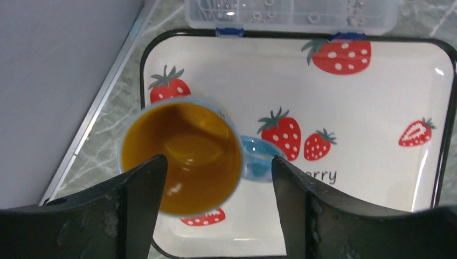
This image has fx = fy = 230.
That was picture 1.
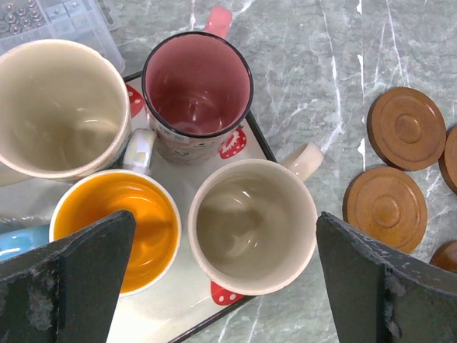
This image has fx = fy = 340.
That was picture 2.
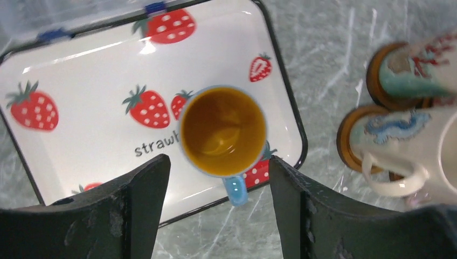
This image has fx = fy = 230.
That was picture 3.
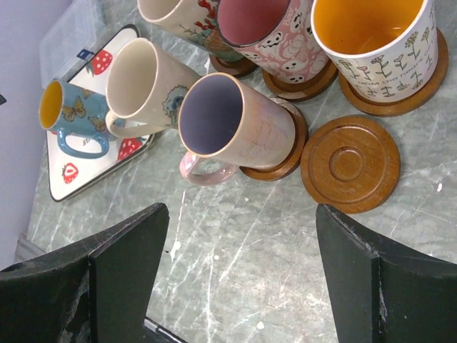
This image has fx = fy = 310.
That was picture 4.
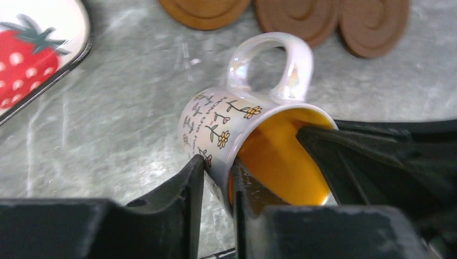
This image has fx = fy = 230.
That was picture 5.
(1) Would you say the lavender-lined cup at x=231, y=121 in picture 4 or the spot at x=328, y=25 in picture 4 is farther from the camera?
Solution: The lavender-lined cup at x=231, y=121 in picture 4
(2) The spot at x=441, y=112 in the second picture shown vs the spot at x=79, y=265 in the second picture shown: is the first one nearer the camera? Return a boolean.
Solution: False
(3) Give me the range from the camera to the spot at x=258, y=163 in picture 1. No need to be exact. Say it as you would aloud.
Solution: Twenty-eight centimetres
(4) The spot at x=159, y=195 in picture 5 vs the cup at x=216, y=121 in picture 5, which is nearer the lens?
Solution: The spot at x=159, y=195 in picture 5
